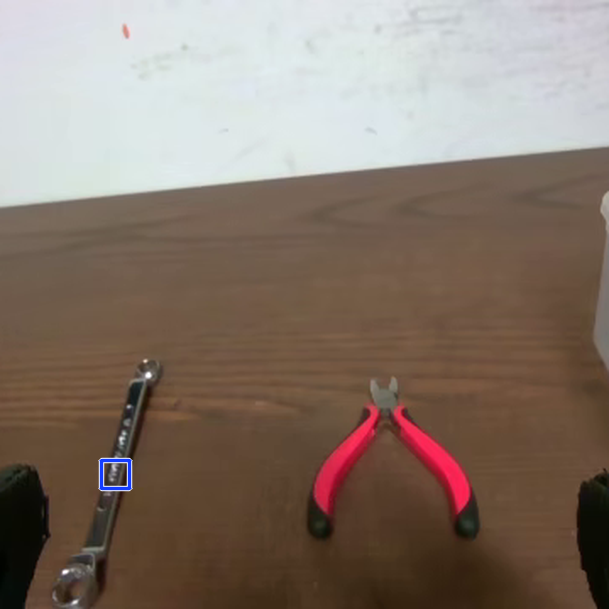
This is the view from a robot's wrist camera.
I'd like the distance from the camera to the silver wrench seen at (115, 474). 0.302 meters
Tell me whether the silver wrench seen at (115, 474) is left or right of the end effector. left
